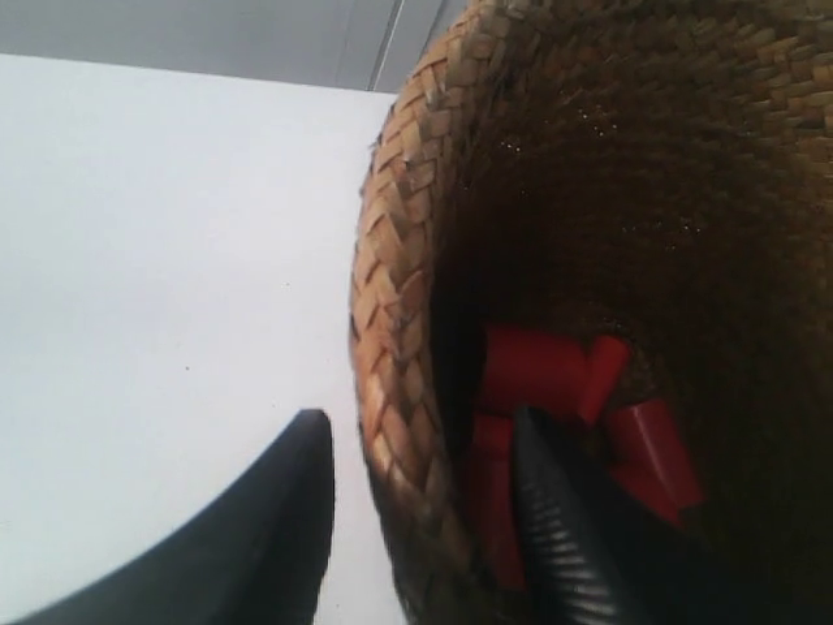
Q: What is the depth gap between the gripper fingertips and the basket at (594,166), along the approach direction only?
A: 15.8 cm in the pointing direction.
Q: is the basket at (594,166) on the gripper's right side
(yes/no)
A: Yes.
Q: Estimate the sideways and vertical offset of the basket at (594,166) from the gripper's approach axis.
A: It's 7.0 cm right and 2.5 cm up in the gripper's frame.
